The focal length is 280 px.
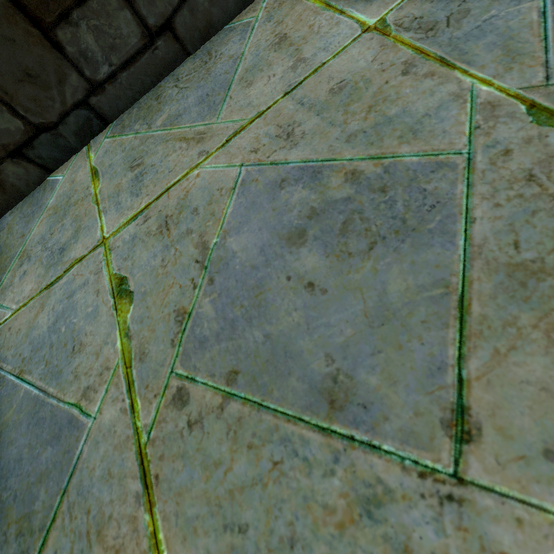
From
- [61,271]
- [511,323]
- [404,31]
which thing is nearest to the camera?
[511,323]

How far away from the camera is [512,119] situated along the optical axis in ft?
2.08

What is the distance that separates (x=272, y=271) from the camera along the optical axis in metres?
0.72

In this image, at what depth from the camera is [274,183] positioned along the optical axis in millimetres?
830

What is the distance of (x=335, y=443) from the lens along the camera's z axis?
0.52 m

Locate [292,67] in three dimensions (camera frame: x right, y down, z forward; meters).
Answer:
(0.06, -0.77, 1.01)

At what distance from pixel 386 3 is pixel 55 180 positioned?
1597 millimetres

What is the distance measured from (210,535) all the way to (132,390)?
1.25ft

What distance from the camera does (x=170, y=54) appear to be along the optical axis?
130 centimetres

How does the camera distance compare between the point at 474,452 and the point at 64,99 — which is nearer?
the point at 474,452

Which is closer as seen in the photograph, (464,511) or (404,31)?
(464,511)

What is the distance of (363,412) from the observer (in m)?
0.53

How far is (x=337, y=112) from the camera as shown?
0.84 meters

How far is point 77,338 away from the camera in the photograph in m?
0.89

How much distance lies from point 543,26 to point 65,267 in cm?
164

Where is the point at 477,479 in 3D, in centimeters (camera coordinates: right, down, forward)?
(32, 32, 44)

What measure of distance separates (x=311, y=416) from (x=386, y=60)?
1.03m

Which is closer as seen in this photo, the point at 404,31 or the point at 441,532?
the point at 441,532

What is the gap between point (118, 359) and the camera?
0.80 m

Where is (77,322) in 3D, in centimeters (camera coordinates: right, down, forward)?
(-66, 15, 92)

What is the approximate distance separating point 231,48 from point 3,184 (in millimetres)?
1267

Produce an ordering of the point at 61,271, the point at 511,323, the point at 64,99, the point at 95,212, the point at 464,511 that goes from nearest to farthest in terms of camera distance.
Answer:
the point at 464,511 < the point at 511,323 < the point at 61,271 < the point at 95,212 < the point at 64,99

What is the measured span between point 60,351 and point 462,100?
137cm
